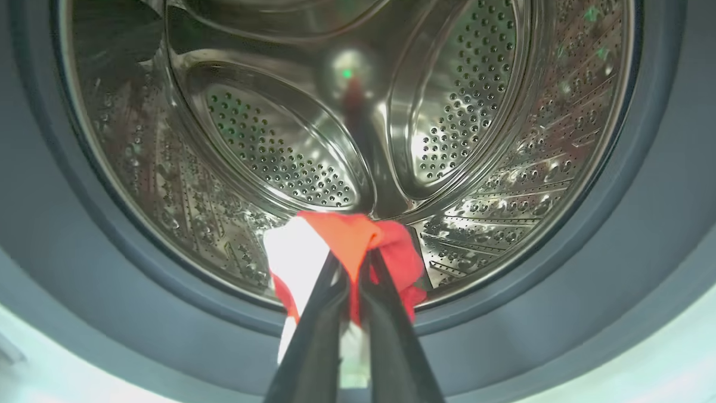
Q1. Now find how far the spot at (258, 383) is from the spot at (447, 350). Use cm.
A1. A straight line from the spot at (447, 350) to the spot at (258, 383) would be 13.8 cm long.

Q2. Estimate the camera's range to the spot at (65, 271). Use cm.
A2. In this image, the depth of the spot at (65, 271) is roughly 15.0 cm.

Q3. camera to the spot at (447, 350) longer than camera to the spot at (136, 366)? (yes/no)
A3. yes

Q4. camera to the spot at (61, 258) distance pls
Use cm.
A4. From where the picture was taken, the spot at (61, 258) is about 14.9 cm away.

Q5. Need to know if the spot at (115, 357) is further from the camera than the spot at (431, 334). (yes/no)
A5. no

